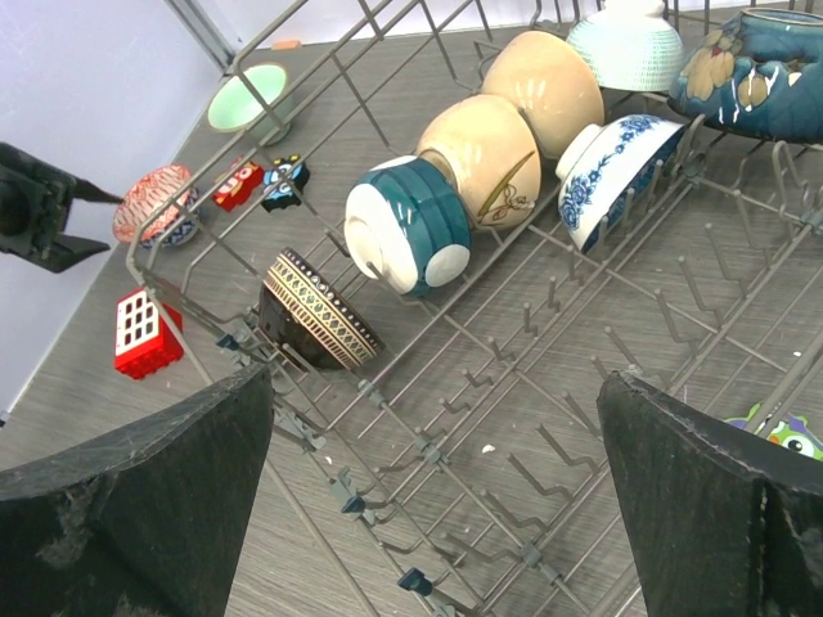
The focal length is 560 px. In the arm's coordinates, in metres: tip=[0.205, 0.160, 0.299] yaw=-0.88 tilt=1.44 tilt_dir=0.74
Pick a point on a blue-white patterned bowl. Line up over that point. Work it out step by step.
Blue-white patterned bowl: at (610, 160)
Where the gripper would land: (586, 548)
Offset right in the image ~ 0.064 m
Offset up in the image ~ 0.228 m
Image right, in the arm's axes = (cos(yaw), sin(yaw)) = (cos(-0.88), sin(-0.88)) = (0.637, -0.771)
Image up, in the arm's axes = (-sin(yaw), cos(yaw)) = (0.771, 0.637)
Move = offset right * image right + offset up * image up = 0.064 * (0.637, -0.771) + 0.228 * (0.771, 0.637) = (0.217, 0.096) m
Goal = tip + move = (0.205, 0.160) + (0.217, 0.096) = (0.422, 0.256) m
Distance to move = sqrt(0.217**2 + 0.096**2) = 0.237 m
Already lined up (within 0.02 m)? 0.237 >= 0.02, so no
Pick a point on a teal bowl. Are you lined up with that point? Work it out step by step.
Teal bowl: at (405, 225)
Where the gripper would land: (586, 548)
Offset right in the image ~ -0.084 m
Offset up in the image ~ 0.207 m
Image right, in the arm's axes = (cos(yaw), sin(yaw)) = (cos(-0.88), sin(-0.88)) = (0.637, -0.771)
Image up, in the arm's axes = (-sin(yaw), cos(yaw)) = (0.771, 0.637)
Move = offset right * image right + offset up * image up = -0.084 * (0.637, -0.771) + 0.207 * (0.771, 0.637) = (0.106, 0.197) m
Goal = tip + move = (0.205, 0.160) + (0.106, 0.197) = (0.311, 0.357) m
Distance to move = sqrt(0.106**2 + 0.197**2) = 0.224 m
Lined up (within 0.02 m)? 0.224 >= 0.02, so no
